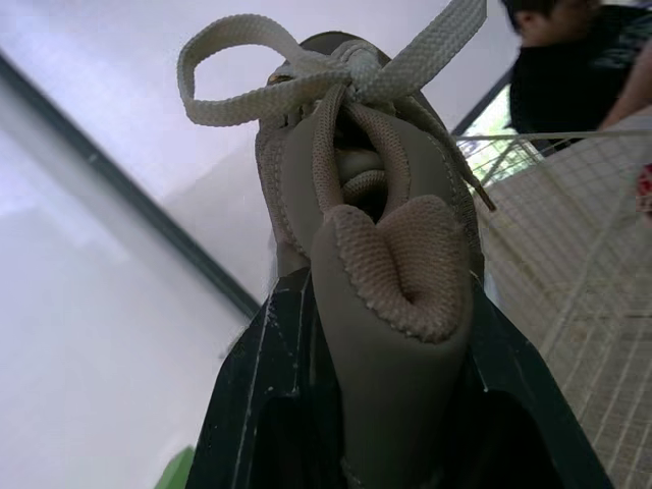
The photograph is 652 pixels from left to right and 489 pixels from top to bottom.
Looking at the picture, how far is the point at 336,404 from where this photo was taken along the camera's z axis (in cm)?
6.0

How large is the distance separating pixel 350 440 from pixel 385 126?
5.8 centimetres

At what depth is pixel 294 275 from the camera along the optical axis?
0.075 meters

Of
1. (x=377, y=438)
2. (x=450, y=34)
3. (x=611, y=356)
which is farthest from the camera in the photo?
(x=611, y=356)

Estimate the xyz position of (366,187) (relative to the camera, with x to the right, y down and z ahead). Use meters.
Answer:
(0.008, -0.011, 0.083)

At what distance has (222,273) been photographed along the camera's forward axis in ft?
2.736

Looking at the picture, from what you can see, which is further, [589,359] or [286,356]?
[589,359]

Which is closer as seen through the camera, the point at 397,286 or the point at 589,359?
the point at 397,286

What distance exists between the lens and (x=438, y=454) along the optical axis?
2.50 inches

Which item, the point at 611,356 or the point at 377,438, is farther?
the point at 611,356

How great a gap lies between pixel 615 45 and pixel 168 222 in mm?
1055

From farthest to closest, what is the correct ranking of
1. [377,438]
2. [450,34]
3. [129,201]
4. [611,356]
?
[129,201], [611,356], [450,34], [377,438]

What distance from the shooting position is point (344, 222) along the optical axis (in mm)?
63

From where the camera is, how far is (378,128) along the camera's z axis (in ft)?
0.270

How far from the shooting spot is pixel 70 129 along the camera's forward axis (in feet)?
2.493

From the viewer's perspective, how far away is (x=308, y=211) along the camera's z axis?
0.258 ft

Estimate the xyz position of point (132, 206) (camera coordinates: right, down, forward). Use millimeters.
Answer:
(-385, -72, 791)

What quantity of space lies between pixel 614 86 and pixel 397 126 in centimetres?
108.6

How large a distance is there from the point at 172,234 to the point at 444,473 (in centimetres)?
82.4

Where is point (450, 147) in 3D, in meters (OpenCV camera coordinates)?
(0.032, -0.025, 0.104)

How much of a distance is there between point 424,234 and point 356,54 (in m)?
0.053

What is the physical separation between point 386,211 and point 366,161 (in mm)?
15

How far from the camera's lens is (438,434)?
0.203 feet
